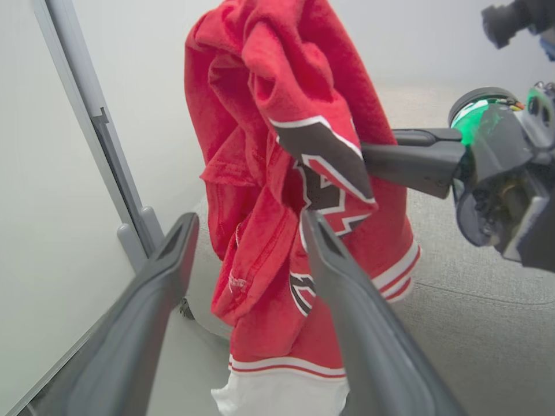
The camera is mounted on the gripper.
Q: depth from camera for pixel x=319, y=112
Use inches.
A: 5 inches
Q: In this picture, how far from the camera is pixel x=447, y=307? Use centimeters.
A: 31 centimeters
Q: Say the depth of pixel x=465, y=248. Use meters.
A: 0.33 meters
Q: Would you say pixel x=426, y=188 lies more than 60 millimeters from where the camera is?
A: Yes
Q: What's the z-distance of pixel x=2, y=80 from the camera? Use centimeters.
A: 39 centimeters
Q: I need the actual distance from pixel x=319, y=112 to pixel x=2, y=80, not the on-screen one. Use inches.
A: 22 inches
